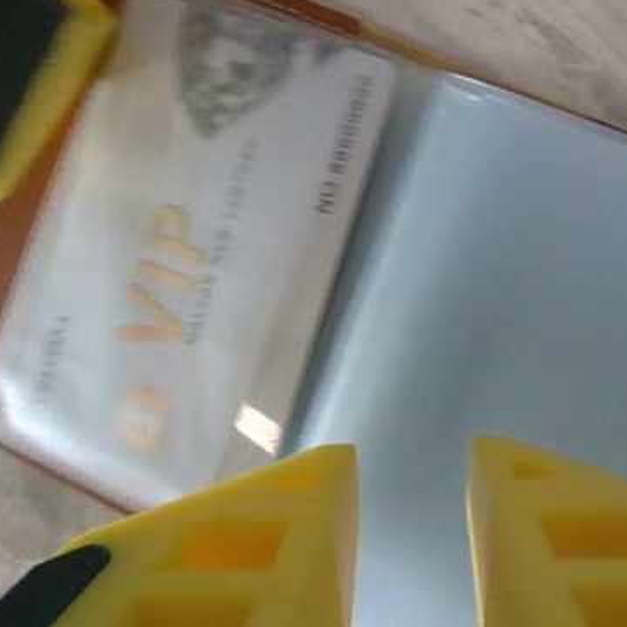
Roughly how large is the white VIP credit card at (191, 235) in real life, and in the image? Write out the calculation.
Real size ≈ 9.7 cm
Opposite edges: (100, 492), (269, 17)
Size in the image = √((269 - 100)² + (492 - 17)²) = 504 px
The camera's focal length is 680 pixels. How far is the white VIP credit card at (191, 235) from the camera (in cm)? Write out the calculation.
Distance = focal length × real size / size in the image = 680 × 9.7 / 504 = 13.1 cm
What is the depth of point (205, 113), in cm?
12.4
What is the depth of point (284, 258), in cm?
11.7
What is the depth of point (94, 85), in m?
0.129
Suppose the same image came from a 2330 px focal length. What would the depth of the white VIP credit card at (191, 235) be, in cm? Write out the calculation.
Distance = focal length × real size / size in the image = 2330 × 9.7 / 504 = 44.8 cm
